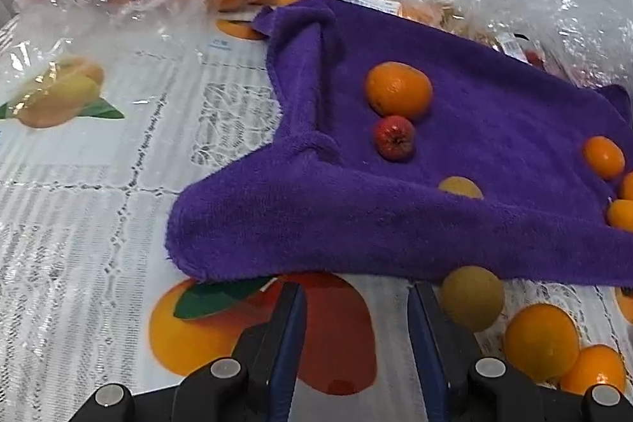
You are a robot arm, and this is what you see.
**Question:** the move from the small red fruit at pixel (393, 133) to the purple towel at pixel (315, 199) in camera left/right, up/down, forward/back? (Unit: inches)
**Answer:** left 1.3 / down 1.3 / back 2.5

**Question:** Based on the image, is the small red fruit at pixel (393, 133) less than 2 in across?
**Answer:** yes

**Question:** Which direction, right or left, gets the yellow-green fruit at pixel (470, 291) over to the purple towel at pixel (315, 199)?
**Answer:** left

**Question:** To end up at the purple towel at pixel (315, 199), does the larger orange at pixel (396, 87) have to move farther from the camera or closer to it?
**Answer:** closer

